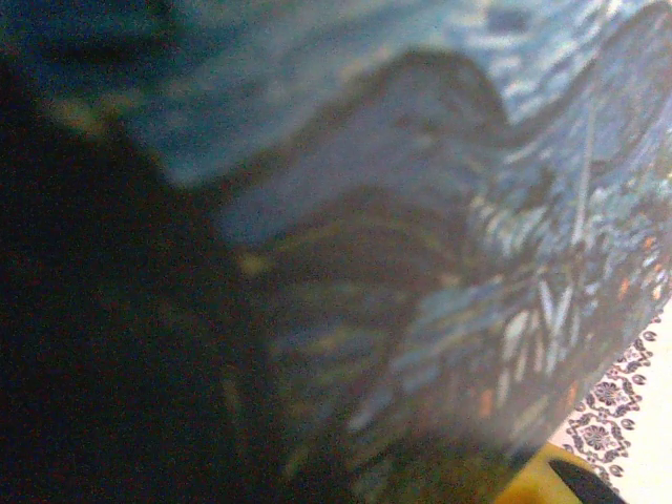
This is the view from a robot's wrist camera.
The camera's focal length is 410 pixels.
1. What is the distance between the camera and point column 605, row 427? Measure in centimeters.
53.7 cm
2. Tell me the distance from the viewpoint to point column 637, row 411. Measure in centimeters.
52.4 cm
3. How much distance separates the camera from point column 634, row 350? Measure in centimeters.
54.6 cm
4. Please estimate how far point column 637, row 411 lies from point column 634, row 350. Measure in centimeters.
7.7 cm
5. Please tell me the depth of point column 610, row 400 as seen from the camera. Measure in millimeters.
542 mm
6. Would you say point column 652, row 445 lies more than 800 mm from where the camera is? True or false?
False
